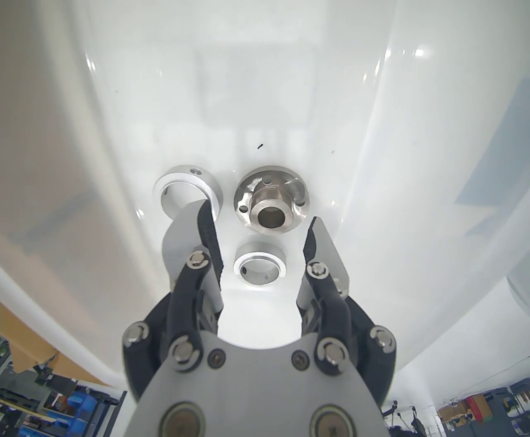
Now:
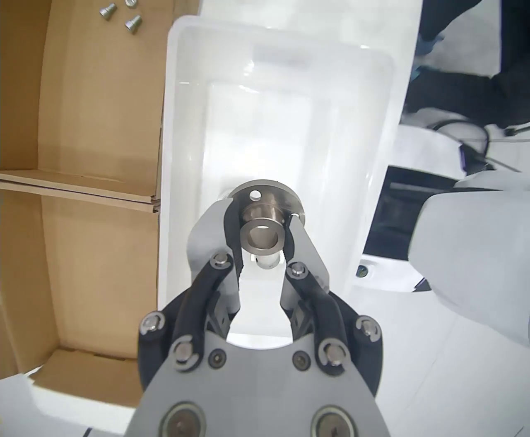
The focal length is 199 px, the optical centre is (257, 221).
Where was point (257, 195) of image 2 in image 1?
moved
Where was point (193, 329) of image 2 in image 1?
on the gripper
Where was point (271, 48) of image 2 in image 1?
out of view
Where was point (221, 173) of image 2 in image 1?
[148, 141]
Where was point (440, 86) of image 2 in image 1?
out of view
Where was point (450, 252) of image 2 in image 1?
out of view
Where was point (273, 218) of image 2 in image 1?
moved
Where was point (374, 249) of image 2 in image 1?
hidden
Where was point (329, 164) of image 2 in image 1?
[385, 91]
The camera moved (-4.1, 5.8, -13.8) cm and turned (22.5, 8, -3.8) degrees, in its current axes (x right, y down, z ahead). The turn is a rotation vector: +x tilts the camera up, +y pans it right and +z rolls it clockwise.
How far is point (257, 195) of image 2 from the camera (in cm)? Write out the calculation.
In image 1: it moved, so can't triangulate
Depth by eye ≈ 12.4 cm
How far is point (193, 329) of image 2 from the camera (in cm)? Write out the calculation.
In image 1: it moves with the camera, so can't triangulate
Depth by eye ≈ 6.5 cm
